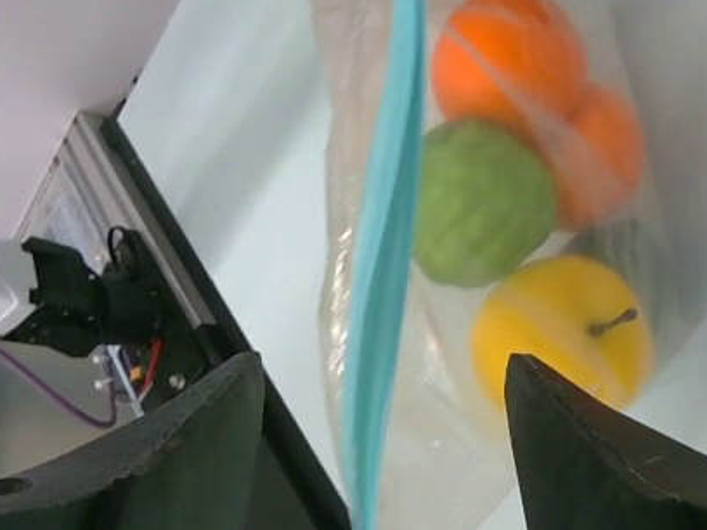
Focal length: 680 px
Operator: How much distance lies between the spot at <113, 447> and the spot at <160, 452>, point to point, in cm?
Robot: 0.8 centimetres
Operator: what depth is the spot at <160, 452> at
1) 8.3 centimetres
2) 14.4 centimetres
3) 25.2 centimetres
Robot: 1)
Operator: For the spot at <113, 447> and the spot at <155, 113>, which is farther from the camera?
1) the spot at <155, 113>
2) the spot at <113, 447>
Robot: 1)
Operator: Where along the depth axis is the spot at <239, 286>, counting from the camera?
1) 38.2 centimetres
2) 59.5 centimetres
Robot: 2)
